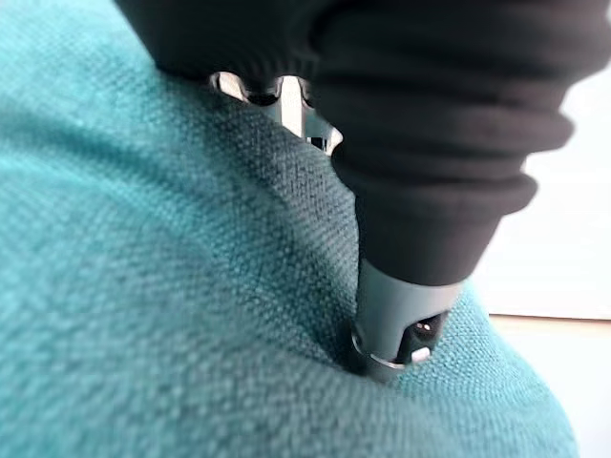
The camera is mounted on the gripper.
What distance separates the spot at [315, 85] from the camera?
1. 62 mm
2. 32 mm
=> 1
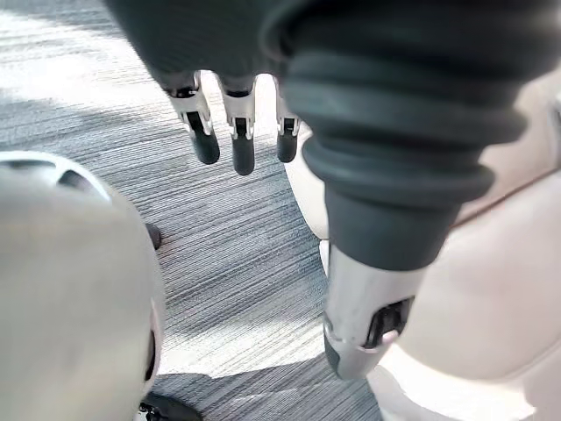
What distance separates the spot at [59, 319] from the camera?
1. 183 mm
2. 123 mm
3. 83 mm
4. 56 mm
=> 2
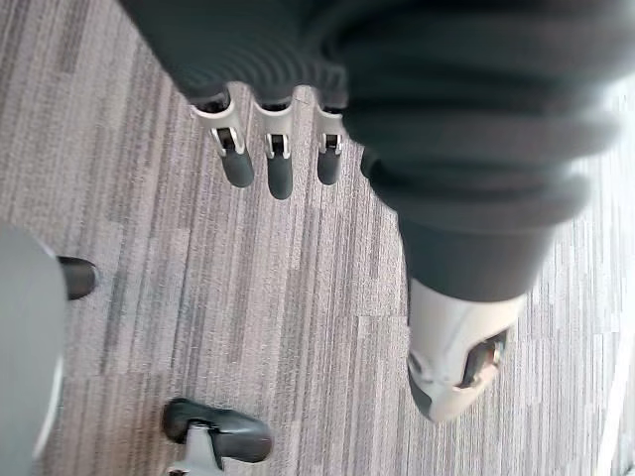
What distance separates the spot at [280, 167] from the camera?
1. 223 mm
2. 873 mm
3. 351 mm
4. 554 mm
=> 1
